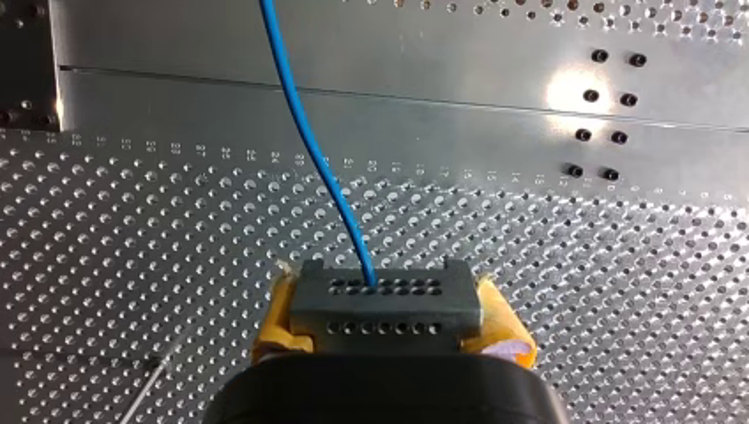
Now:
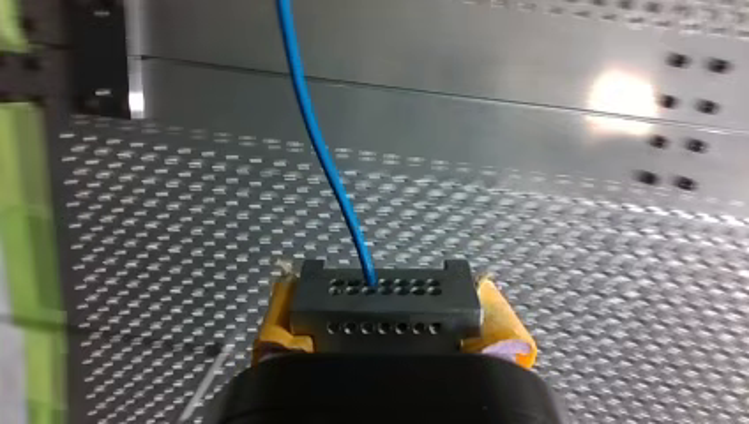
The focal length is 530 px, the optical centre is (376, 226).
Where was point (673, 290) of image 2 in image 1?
[601, 277]
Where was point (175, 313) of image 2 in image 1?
[108, 328]
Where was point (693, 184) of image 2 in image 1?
[616, 174]
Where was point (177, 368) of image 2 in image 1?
[113, 385]
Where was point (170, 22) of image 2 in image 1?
[90, 29]
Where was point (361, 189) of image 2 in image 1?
[297, 193]
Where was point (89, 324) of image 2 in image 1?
[18, 344]
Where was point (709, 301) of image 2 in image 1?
[635, 286]
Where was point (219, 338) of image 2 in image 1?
[154, 351]
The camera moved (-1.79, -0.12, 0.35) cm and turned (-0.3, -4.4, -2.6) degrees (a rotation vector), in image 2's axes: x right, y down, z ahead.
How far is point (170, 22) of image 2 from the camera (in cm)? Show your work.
Same point in image 1: (90, 29)
Lens distortion: small
Corrected for the turn = (90, 29) rotated by (0.3, 4.4, 2.6) degrees = (149, 22)
Parallax in x = 149 - 170 = -21 px
Pixels from centre = 149 - 376 = -227 px
Depth = (focal length · move right - pixels from centre · move ahead) / parallax = (530 · (-1.79) - (-227) · 0.35) / (-21) = (-948.7 - (-79.45)) / (-21) = -869.25 / (-21) = 41.4 cm
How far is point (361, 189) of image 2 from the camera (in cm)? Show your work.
Same point in image 1: (297, 193)
Lens distortion: small
Corrected for the turn = (297, 193) rotated by (0.3, 4.4, 2.6) degrees = (340, 188)
Parallax in x = 340 - 361 = -21 px
Pixels from centre = 340 - 376 = -36 px
Depth = (focal length · move right - pixels from centre · move ahead) / parallax = (530 · (-1.79) - (-36) · 0.35) / (-21) = (-948.7 - (-12.6)) / (-21) = -936.1 / (-21) = 44.6 cm
